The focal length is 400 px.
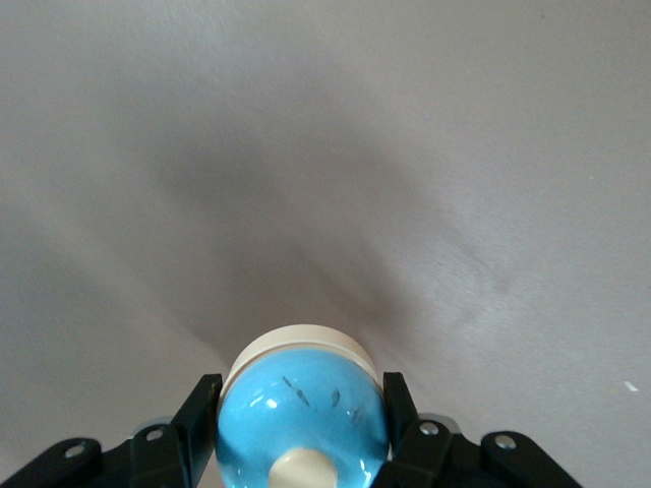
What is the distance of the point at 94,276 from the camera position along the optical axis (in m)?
0.200

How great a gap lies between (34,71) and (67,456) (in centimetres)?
18.5

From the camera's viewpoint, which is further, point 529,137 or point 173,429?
point 529,137

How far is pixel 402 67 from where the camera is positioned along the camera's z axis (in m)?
0.176

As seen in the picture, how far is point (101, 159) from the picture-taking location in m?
0.193

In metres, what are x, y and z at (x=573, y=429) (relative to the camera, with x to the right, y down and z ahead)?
(0.116, 0.087, 0.185)

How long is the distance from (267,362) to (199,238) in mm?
88

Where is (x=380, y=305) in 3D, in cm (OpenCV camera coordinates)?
(2.5, 2.9, 18.8)

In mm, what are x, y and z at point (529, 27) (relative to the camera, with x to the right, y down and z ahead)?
(88, -95, 170)

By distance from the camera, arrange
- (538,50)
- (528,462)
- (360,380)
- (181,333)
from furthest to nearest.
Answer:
(181,333) → (538,50) → (360,380) → (528,462)

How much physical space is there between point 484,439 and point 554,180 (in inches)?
4.82

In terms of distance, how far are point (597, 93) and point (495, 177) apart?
2.18 inches

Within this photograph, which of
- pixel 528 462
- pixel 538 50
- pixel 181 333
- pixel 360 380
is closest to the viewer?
pixel 528 462

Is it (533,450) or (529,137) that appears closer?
(533,450)

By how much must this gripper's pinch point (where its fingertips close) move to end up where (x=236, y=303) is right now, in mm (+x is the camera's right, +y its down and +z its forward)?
(-34, -31, 30)

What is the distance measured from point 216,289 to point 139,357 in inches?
2.20

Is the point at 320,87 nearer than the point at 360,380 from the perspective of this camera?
No

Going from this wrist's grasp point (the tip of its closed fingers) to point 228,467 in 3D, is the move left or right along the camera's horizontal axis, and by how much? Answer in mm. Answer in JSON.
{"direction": "left", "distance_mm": 20}

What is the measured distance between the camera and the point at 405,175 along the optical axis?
0.593ft

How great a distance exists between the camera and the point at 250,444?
0.380 ft

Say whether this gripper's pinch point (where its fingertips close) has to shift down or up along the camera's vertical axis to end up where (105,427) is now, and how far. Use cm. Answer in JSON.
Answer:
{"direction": "down", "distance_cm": 3.7}

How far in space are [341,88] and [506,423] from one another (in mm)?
176

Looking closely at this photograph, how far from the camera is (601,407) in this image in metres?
0.182

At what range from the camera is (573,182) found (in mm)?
174

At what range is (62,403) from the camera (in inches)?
8.21

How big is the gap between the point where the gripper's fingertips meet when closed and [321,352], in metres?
0.042

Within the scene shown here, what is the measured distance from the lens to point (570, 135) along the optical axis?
173 millimetres
